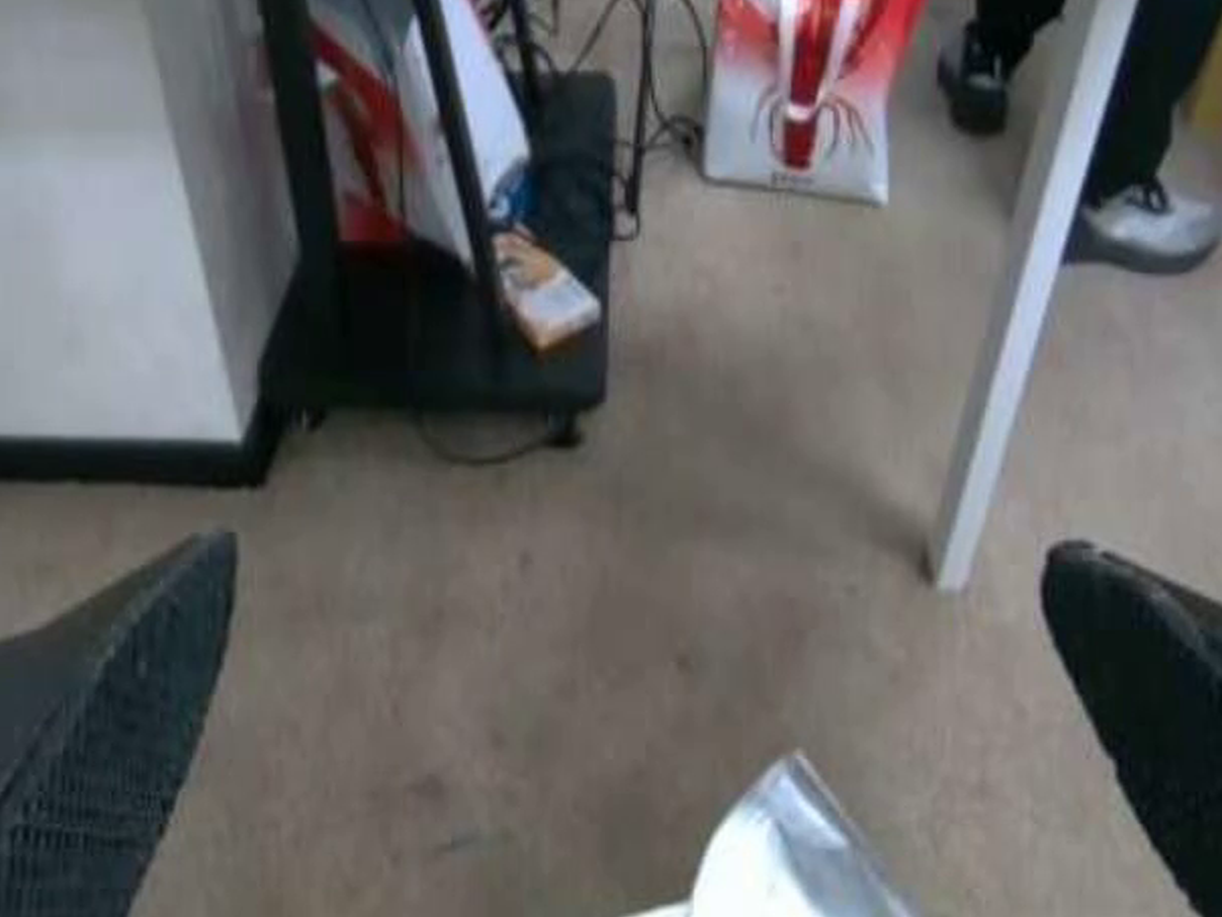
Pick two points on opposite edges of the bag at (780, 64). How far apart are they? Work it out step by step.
Physical size ≈ 25.6 cm
Edges: (714, 58), (894, 76)
Size in pixels = √((894 − 714)² + (76 − 58)²) = 181 px
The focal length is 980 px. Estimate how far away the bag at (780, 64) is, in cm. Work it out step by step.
Depth = focal length × physical size / size in pixels = 980 × 25.6 / 181 = 138.6 cm
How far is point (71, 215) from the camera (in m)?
0.98
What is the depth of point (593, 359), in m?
1.16
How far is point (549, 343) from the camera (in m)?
1.17
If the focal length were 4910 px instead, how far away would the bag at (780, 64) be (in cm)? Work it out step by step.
Depth = focal length × physical size / size in pixels = 4910 × 25.6 / 181 = 694.5 cm
